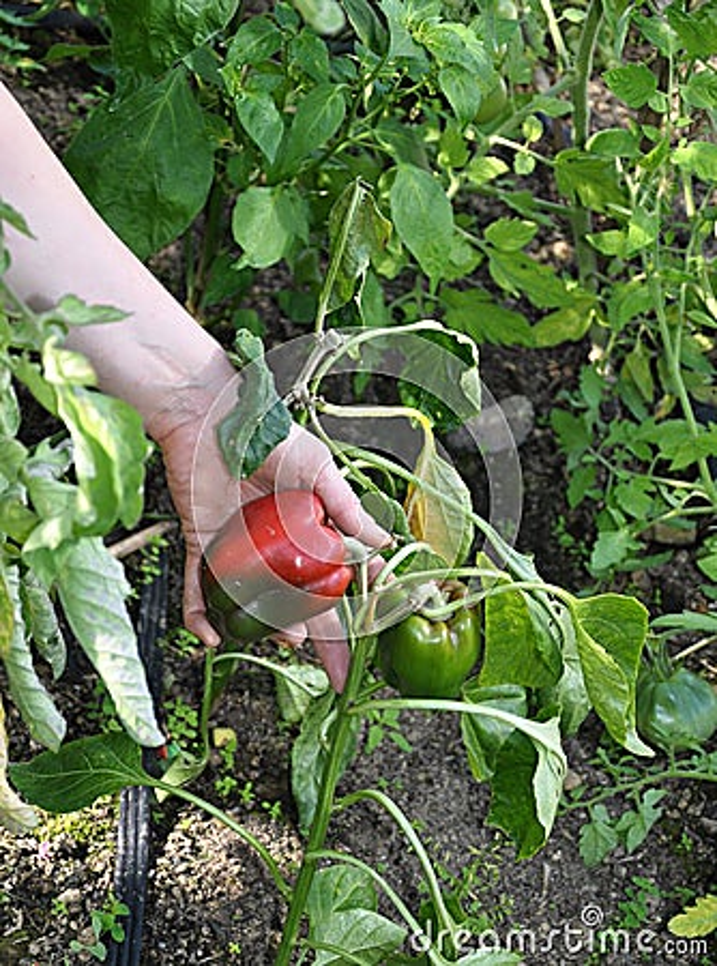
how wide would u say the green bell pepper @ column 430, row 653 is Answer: 0.06m
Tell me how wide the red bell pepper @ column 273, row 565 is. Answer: 0.07m
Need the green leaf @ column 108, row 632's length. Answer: 0.09m
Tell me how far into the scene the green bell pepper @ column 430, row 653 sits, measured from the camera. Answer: 1.24m
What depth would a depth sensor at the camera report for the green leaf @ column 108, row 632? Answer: 0.93m
